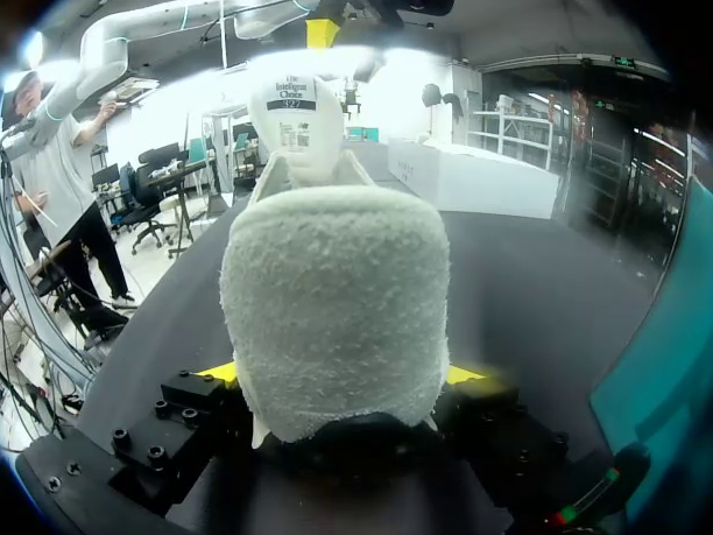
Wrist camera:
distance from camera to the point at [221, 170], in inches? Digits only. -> 67.3
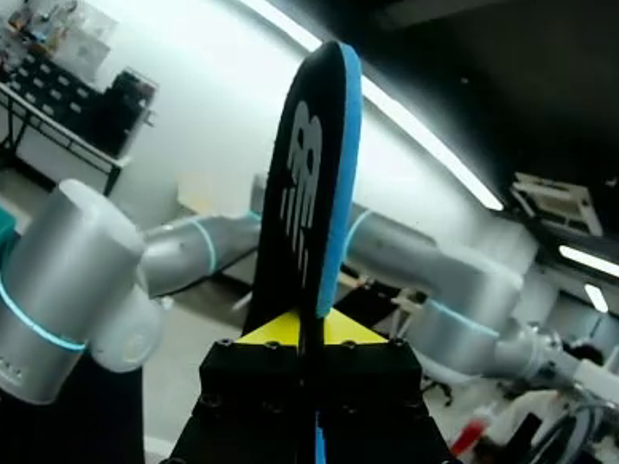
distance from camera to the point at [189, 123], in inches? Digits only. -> 109.3
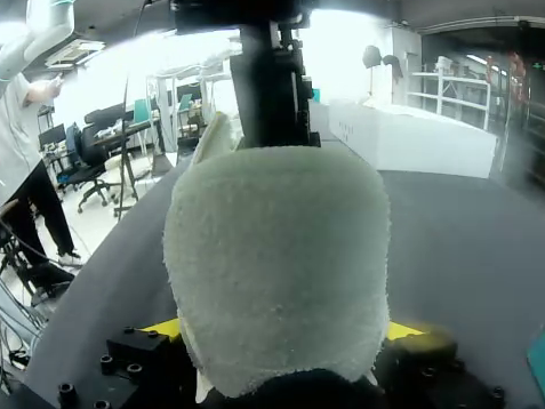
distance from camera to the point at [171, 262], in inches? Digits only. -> 2.4
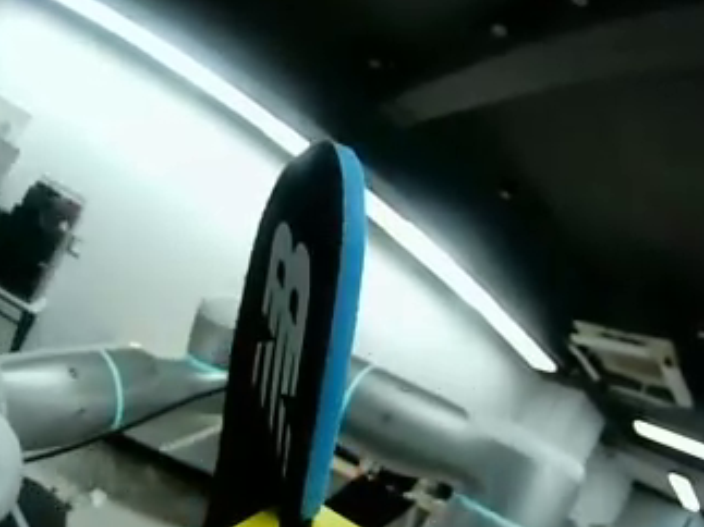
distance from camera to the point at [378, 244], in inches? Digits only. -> 148.2
